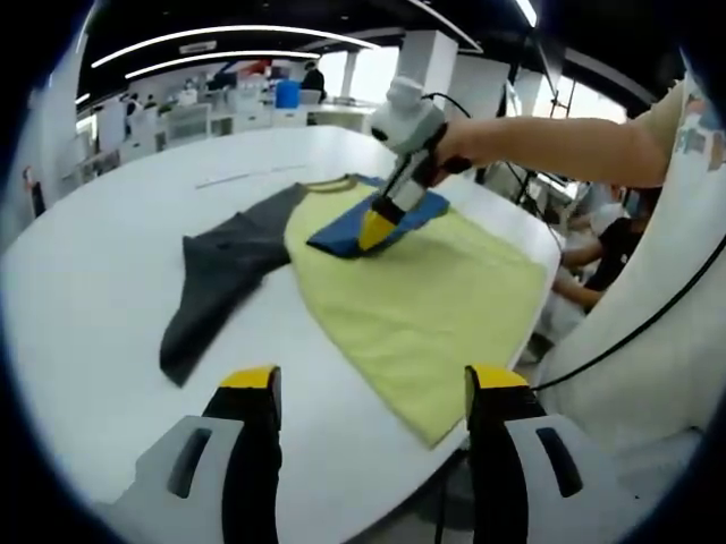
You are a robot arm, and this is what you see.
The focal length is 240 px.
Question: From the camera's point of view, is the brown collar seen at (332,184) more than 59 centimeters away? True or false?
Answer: False

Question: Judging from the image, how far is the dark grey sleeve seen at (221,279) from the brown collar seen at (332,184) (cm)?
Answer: 30.8

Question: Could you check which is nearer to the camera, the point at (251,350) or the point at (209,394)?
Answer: point at (209,394)

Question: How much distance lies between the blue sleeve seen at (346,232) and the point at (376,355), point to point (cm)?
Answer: 17.9

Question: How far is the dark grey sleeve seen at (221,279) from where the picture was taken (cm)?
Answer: 20.8

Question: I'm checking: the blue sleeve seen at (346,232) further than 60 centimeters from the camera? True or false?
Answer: False

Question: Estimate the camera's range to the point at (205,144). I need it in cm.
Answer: 67.3

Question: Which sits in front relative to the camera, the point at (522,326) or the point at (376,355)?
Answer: point at (376,355)

